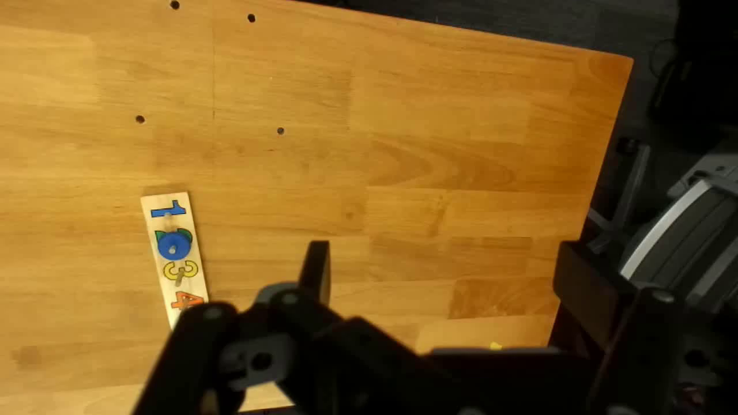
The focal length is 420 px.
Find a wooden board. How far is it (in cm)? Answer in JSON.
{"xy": [168, 208], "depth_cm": 53.0}
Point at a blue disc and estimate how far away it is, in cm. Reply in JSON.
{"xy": [175, 245], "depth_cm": 54.7}
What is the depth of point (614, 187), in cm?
176.1
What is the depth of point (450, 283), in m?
0.684
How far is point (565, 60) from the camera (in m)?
0.600
